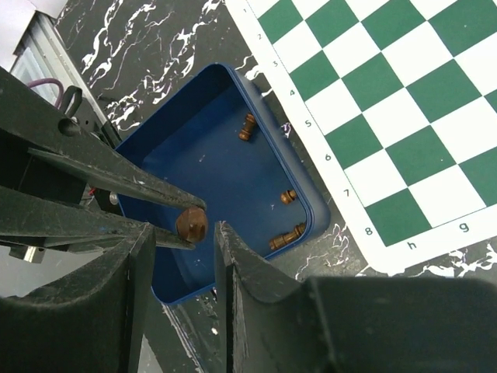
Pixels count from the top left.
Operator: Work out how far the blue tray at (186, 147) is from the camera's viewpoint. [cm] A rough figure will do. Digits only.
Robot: 40
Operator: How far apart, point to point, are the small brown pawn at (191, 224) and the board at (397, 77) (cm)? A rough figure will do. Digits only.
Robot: 23
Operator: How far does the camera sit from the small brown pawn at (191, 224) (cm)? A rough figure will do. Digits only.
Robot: 16
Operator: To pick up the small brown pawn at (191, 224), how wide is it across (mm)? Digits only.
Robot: 16
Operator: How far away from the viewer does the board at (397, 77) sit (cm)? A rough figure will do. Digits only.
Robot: 28
